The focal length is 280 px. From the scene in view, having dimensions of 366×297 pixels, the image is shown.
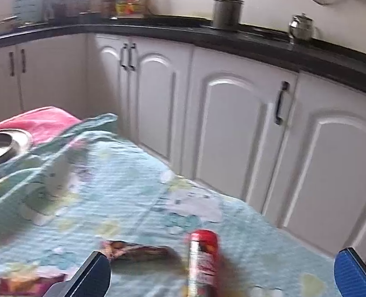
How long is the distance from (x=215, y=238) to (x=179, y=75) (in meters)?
0.822

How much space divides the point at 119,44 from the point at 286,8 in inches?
32.14

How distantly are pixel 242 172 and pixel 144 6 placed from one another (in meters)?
1.459

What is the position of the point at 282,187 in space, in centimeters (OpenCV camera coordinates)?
(31.0, 12.0, 81.9)

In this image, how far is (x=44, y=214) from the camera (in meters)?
0.314

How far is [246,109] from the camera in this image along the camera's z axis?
83.8cm

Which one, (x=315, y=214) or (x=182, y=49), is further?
(x=182, y=49)

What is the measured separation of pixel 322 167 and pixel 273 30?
0.830 metres

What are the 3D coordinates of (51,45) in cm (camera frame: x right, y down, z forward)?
(-72.2, -57.1, 130.4)

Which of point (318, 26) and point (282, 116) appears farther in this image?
point (318, 26)

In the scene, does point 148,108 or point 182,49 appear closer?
point 182,49

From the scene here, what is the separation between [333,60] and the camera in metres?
0.643

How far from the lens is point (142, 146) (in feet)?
4.378

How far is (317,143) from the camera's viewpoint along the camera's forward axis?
0.692 metres

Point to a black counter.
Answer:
(309, 48)

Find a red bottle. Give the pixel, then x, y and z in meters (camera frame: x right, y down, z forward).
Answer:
(204,276), at (0.017, 0.116, 0.231)

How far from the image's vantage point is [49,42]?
4.230 ft

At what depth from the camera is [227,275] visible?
10.34 inches

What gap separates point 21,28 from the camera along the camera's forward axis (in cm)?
144.0
